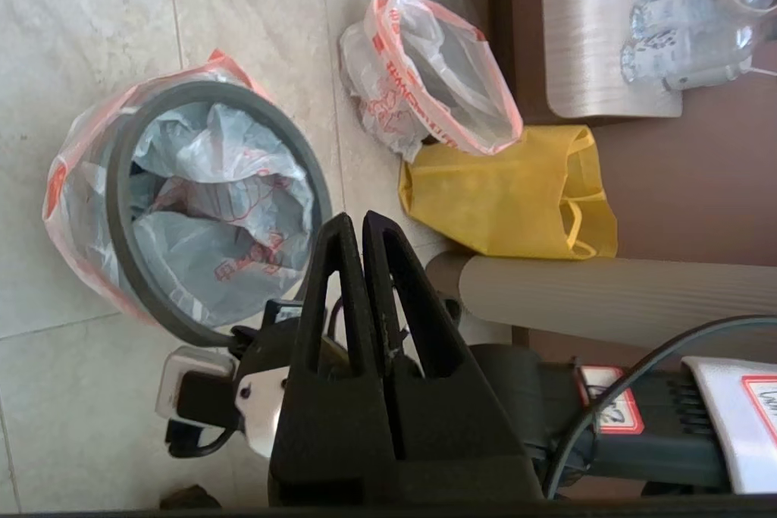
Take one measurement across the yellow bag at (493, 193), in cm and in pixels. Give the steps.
Physical size ≈ 37.8 cm
Endpoints: (399, 193), (604, 193)
Apparent size = 604 − 399 = 205 px
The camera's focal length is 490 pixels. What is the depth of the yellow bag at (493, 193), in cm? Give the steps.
Depth = focal length × physical size ÷ apparent size = 490 × 37.8 ÷ 205 = 90.4 cm
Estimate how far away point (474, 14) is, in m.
1.052
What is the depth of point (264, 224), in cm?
57.8
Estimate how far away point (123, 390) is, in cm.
72.0
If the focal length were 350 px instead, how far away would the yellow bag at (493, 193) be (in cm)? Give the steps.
Depth = focal length × physical size ÷ apparent size = 350 × 37.8 ÷ 205 = 64.5 cm
